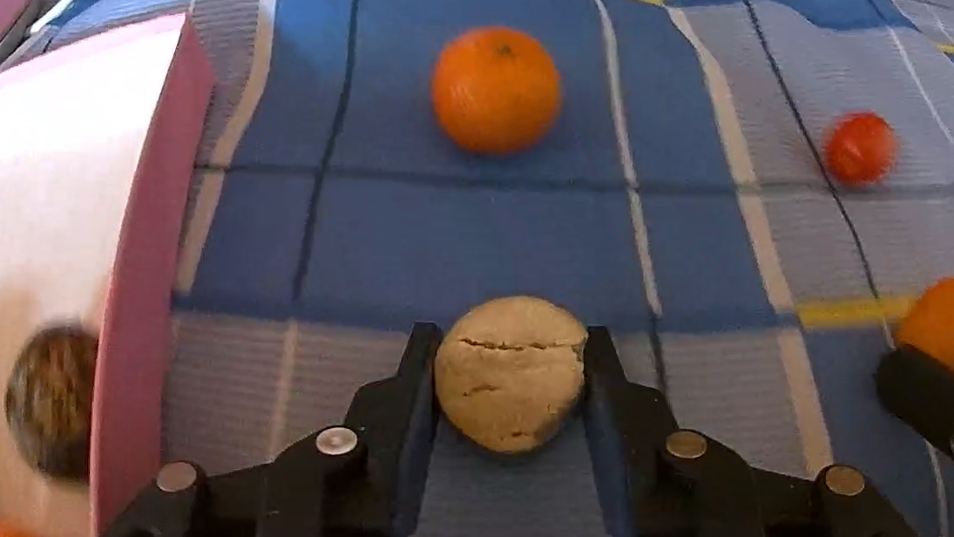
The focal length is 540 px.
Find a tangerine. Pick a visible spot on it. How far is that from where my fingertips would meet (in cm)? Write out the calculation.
Where the fingertips would meet: at (507, 339), depth ≈ 13.1 cm
Tangerine: at (495, 85), depth ≈ 14.8 cm
Ahead = object depth - fingertip depth = 14.8 - 13.1 = 1.7 cm
Right of the fingertips ≈ -0.3 cm
Down from the fingertips ≈ -6.7 cm
Distance = sqrt(ahead^2 + right^2 + down^2) = sqrt(1.7^2 + (-0.3)^2 + (-6.7)^2) = 6.9 cm
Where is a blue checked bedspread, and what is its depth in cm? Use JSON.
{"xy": [679, 211], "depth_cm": 15.6}
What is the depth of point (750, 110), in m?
0.18
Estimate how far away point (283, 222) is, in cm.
14.5
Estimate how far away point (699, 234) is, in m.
0.15
